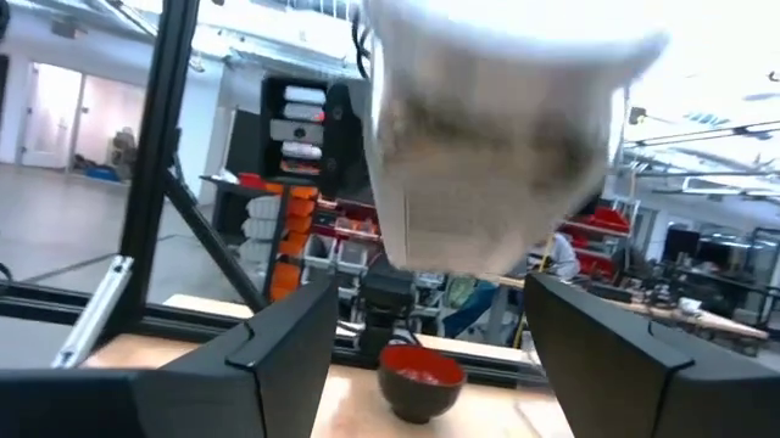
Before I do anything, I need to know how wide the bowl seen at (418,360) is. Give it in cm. 9.8 centimetres
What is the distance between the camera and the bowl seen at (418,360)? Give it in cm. 55.1 centimetres
